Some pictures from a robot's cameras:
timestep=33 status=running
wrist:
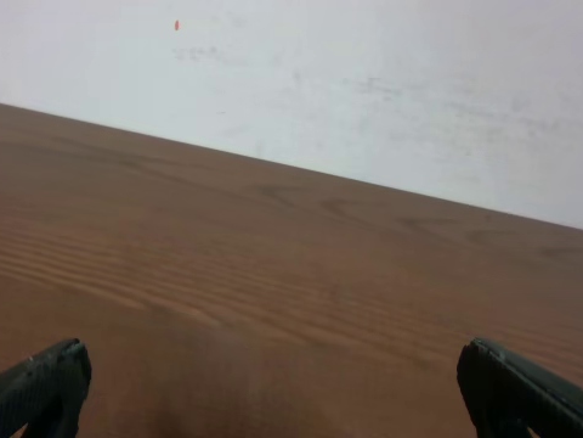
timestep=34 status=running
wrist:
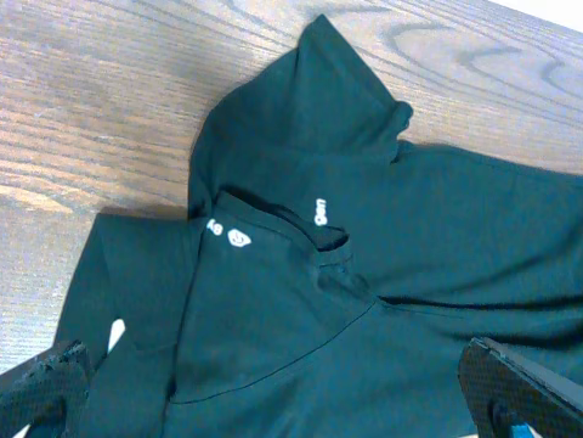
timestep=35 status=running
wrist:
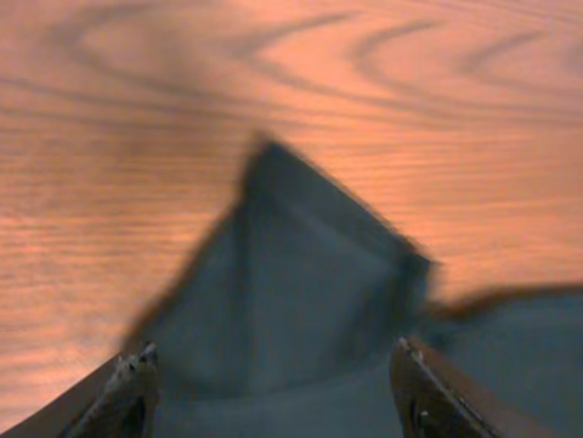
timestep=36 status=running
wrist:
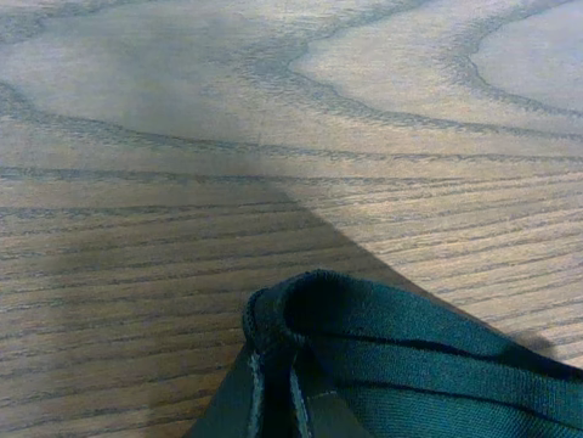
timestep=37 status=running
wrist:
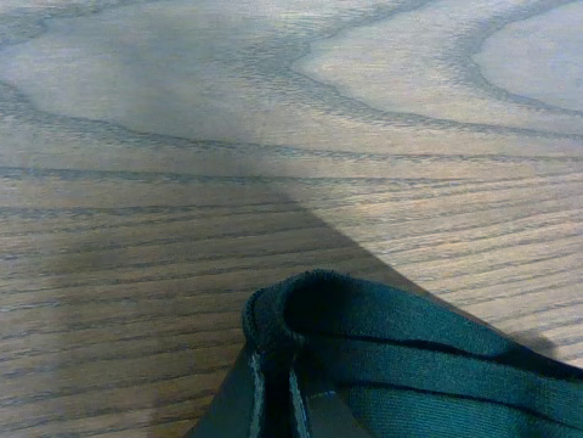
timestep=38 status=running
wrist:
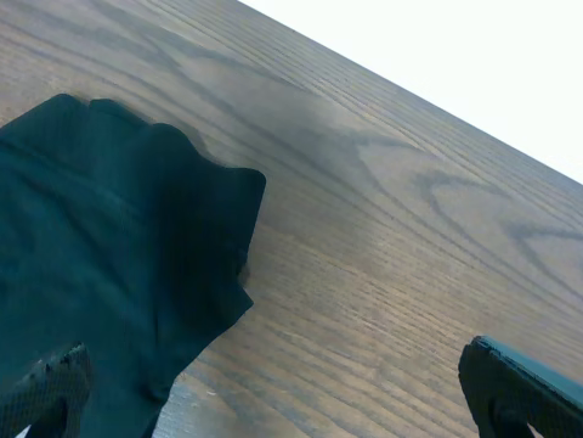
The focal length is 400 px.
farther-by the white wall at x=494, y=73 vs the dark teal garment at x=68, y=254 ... 140 millimetres
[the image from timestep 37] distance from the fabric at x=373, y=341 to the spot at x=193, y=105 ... 106 millimetres
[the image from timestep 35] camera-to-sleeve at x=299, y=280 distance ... 249 millimetres
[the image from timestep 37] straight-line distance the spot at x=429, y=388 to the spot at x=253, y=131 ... 110 millimetres
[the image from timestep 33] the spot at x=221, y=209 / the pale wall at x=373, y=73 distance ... 281 millimetres
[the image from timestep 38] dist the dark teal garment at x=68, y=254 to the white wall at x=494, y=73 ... 386 millimetres
